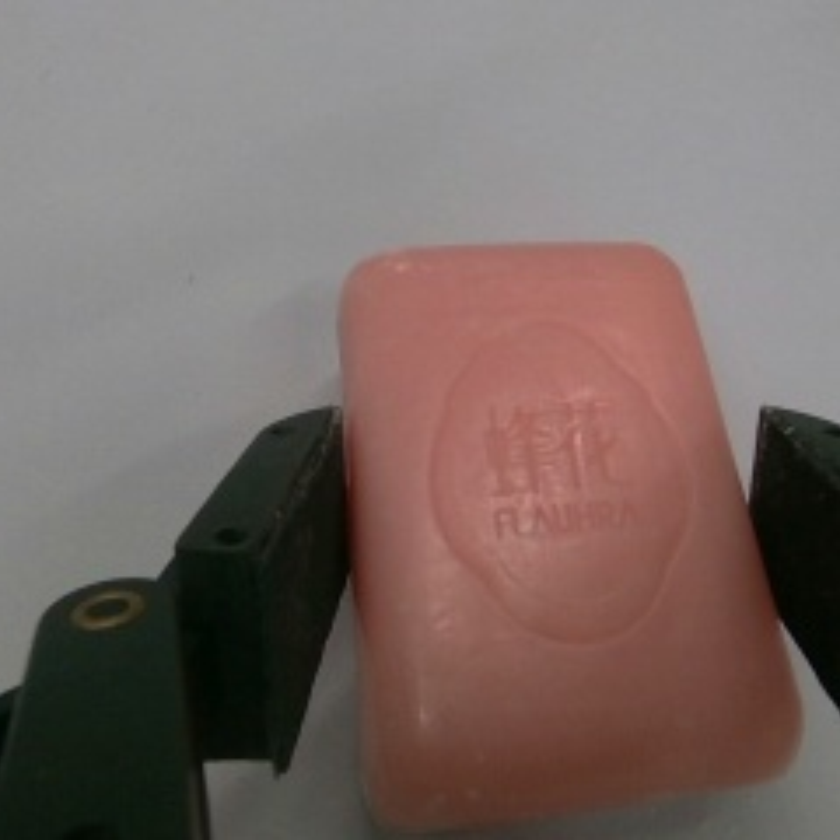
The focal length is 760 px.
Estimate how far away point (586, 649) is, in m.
0.080
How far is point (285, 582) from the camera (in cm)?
7.3
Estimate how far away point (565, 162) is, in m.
0.157
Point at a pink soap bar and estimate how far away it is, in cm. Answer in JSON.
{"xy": [579, 680], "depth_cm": 7.9}
